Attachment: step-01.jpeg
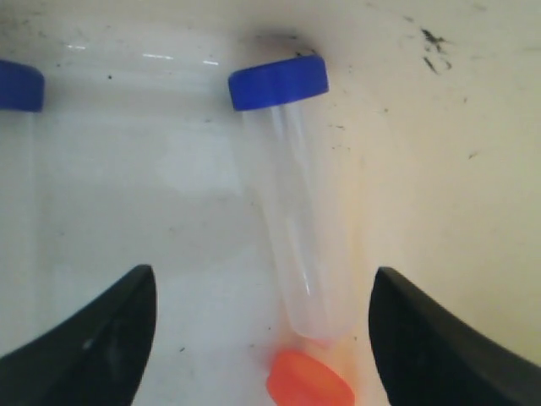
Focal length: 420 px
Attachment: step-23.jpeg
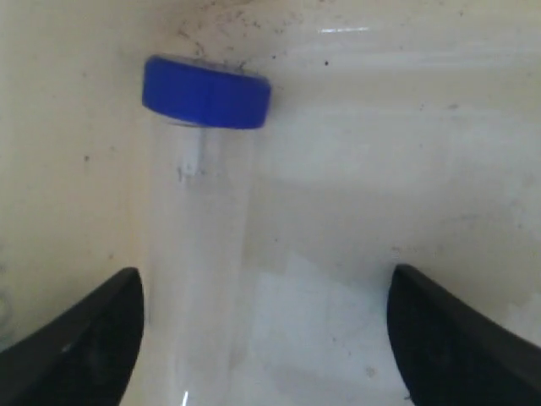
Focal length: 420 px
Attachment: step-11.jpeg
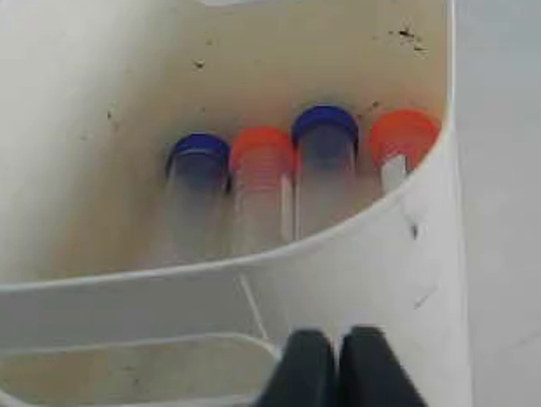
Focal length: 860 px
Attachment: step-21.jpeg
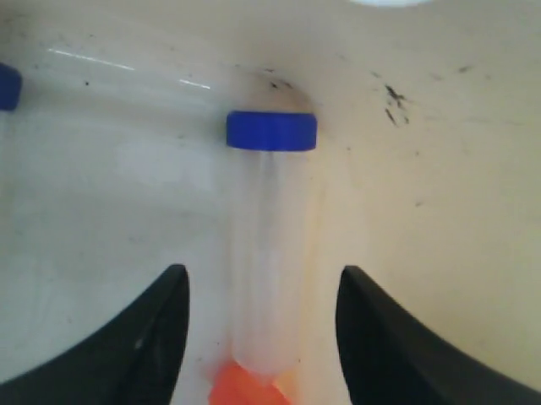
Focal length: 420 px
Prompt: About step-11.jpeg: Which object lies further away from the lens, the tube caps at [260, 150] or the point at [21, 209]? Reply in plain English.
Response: That's the tube caps at [260, 150].

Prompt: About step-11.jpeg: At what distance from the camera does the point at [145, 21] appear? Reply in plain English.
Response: Approximately 42 cm.

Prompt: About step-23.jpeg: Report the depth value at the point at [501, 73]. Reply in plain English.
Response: That's 11 cm.

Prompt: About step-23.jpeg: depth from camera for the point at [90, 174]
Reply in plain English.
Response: Close to 12 cm.

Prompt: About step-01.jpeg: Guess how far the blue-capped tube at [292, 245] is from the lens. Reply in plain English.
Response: 17 cm from the camera.

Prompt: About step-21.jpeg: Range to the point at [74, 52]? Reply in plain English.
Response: Close to 14 cm.

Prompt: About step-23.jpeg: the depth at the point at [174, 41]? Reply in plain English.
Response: Estimated at 12 cm.

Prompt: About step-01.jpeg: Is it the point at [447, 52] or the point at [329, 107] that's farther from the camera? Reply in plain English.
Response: That's the point at [329, 107].

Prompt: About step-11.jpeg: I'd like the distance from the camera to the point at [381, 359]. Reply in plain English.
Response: 11 cm from the camera.

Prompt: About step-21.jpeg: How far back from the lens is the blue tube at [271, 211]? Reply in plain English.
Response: 17 cm or so.

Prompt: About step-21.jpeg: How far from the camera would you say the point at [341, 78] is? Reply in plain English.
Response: Roughly 13 cm from the viewpoint.

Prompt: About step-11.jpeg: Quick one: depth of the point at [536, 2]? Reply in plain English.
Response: Close to 53 cm.

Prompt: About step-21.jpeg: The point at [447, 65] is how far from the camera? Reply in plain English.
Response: Somewhere near 9 cm.

